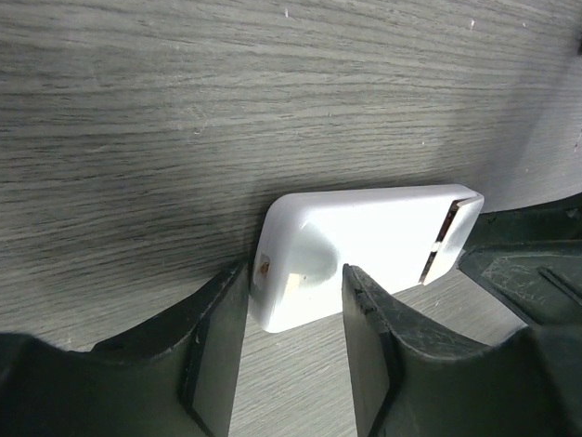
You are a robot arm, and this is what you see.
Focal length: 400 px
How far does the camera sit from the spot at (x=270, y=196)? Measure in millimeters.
about 145 millimeters
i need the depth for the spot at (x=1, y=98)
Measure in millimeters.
about 86 millimeters
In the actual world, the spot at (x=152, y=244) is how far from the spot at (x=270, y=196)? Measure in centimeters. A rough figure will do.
about 4 centimeters
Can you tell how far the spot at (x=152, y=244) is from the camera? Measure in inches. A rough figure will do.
about 5 inches
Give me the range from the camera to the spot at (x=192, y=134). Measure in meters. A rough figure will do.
about 0.12 meters
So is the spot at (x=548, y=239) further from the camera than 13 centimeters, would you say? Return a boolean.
true
